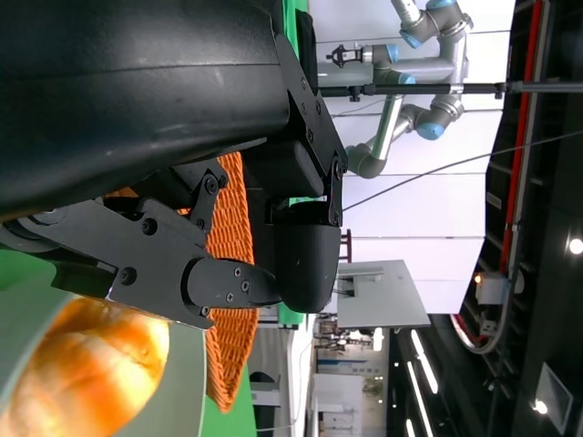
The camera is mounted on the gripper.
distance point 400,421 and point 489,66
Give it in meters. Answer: About 5.709 meters
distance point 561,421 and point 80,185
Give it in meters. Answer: About 4.764 meters
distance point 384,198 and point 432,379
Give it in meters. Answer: About 4.760 meters
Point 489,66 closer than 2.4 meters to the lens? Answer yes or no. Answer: Yes
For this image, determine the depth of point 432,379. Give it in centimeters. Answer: About 563.1 centimeters
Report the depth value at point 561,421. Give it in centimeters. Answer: About 347.5 centimeters
